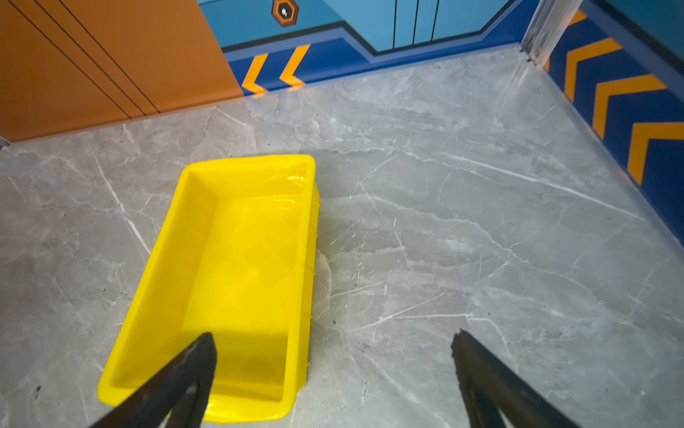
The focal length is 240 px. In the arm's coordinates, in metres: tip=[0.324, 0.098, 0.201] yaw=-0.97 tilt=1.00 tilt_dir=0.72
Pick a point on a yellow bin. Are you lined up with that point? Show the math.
Yellow bin: at (226, 281)
Where the gripper would land if it went straight down: (362, 349)
Offset right in the image ≈ -0.171 m
Offset up in the image ≈ 0.074 m
Image right, in the arm's axes = (cos(yaw), sin(yaw)) = (cos(-0.97), sin(-0.97)) = (0.565, -0.825)
Image up, in the arm's axes = (-sin(yaw), cos(yaw)) = (0.825, 0.565)
Move = offset right · image right + offset up · image up = -0.171 · (0.565, -0.825) + 0.074 · (0.825, 0.565) = (-0.036, 0.183) m
Goal = tip + move = (0.324, 0.098) + (-0.036, 0.183) = (0.288, 0.281) m
Length of the move = √((-0.036)² + 0.183²) = 0.187 m
Lined up (within 0.02 m)? 0.187 ≥ 0.02, so no
